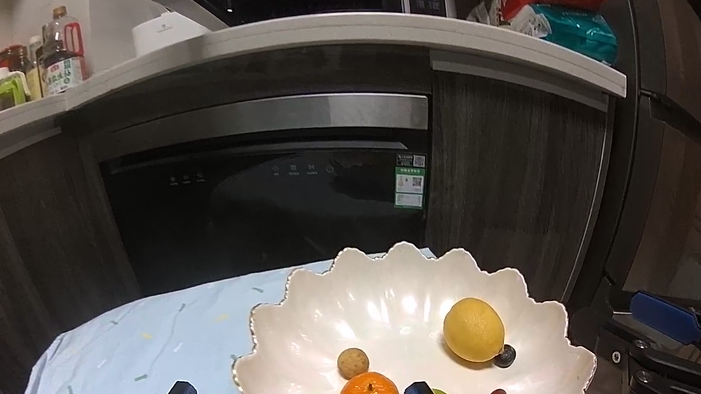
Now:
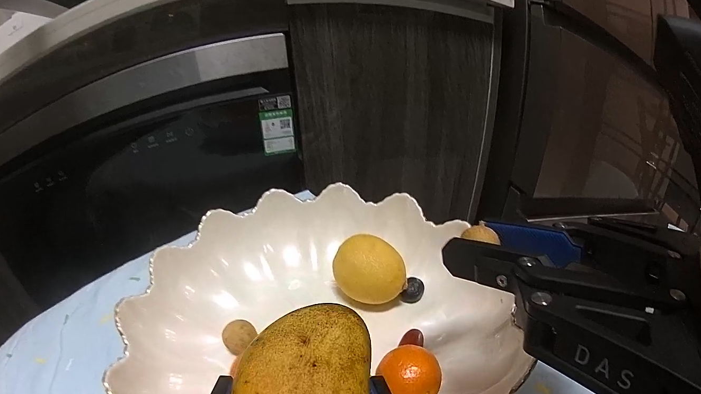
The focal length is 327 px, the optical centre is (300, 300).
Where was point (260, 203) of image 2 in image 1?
[391, 251]
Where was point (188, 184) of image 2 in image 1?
[318, 216]
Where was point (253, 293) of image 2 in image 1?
[369, 330]
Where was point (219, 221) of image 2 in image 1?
[353, 258]
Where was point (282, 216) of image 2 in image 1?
[407, 268]
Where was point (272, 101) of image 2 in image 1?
[409, 158]
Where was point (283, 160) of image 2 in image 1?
[407, 214]
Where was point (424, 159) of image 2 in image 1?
[532, 236]
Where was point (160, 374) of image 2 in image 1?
[279, 379]
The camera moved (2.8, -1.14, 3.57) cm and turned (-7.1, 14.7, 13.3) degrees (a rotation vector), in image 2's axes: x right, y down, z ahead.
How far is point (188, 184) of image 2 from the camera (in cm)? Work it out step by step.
Same point in image 1: (318, 216)
Lens distortion: too large to triangulate
Depth by eye ≈ 43.8 cm
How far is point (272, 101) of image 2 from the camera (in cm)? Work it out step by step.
Same point in image 1: (409, 158)
Lens distortion: too large to triangulate
Depth by eye ≈ 37.0 cm
